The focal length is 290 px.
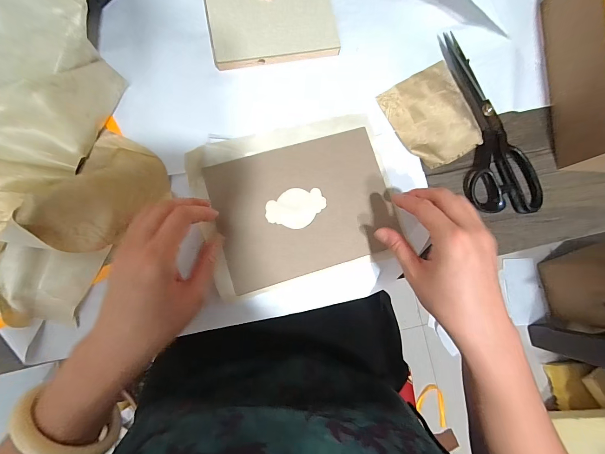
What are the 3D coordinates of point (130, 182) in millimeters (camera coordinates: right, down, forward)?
(-177, -46, 303)

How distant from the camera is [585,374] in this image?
1.003 m

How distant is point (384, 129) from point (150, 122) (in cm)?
28.0

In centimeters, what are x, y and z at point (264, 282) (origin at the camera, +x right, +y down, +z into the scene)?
(-4.3, 6.1, 32.8)

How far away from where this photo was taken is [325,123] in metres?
0.362

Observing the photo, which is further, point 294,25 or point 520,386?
point 294,25

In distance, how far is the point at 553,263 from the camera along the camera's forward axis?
1142 millimetres

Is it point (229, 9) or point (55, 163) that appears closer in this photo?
point (55, 163)

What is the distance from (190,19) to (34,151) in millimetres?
241

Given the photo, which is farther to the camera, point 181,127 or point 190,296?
point 181,127

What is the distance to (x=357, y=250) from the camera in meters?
0.338

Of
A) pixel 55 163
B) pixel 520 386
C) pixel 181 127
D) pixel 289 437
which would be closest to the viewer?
pixel 289 437

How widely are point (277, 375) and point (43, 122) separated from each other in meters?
0.347

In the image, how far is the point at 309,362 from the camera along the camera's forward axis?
35.8 cm

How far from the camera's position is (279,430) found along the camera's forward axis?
210 millimetres

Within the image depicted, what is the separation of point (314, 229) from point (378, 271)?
8.8 centimetres

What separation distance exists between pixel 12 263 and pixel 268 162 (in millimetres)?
261

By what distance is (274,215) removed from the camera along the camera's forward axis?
0.340 meters

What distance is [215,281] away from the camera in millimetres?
316

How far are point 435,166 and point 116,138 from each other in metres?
0.372

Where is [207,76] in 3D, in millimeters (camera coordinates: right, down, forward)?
(-116, -186, 362)

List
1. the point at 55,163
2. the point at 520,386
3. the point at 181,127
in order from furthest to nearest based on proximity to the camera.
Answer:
1. the point at 181,127
2. the point at 55,163
3. the point at 520,386

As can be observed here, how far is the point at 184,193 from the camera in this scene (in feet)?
1.125
